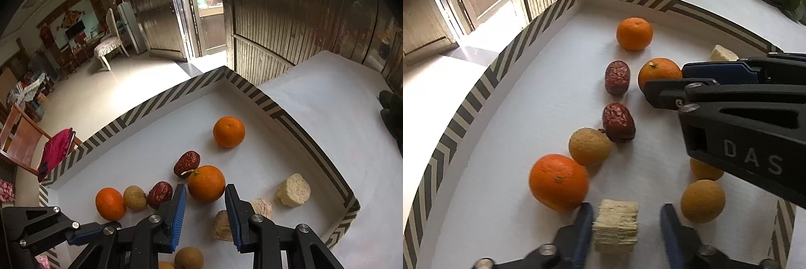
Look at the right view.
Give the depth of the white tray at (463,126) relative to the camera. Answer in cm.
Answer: 11.6 cm
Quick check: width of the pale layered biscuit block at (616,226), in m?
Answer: 0.021 m
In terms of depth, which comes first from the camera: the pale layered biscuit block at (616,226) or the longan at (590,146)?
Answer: the pale layered biscuit block
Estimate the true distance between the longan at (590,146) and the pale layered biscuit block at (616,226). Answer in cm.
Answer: 4.8 cm
